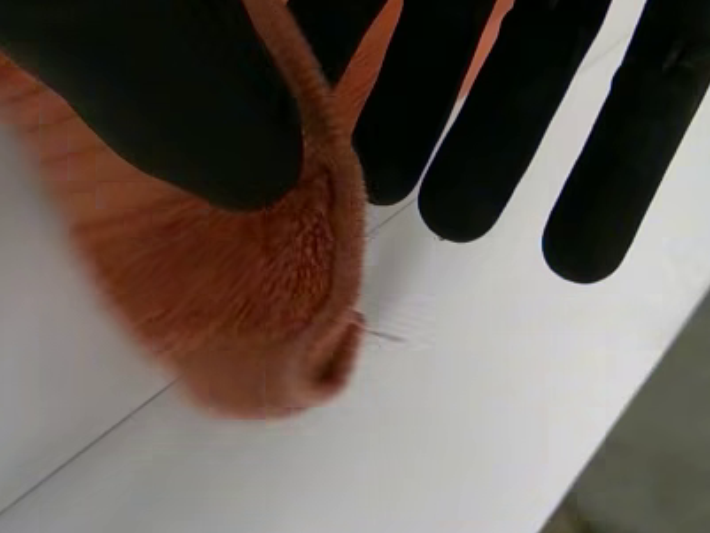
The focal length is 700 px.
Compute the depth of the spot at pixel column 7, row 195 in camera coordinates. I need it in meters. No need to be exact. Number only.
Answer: 0.16
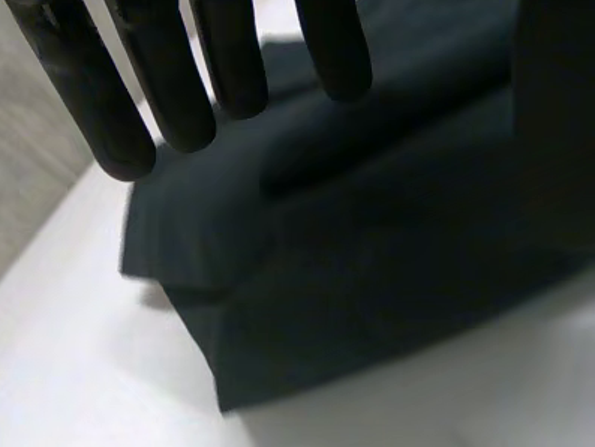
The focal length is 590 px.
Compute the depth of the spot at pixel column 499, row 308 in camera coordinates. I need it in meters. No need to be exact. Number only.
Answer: 0.16
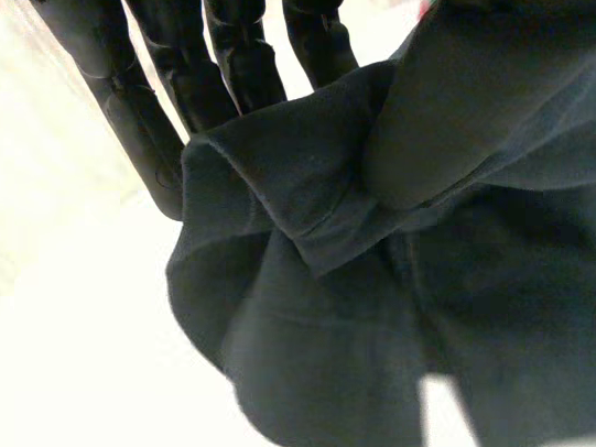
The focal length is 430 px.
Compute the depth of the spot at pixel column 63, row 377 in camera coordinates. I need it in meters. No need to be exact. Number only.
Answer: 0.40
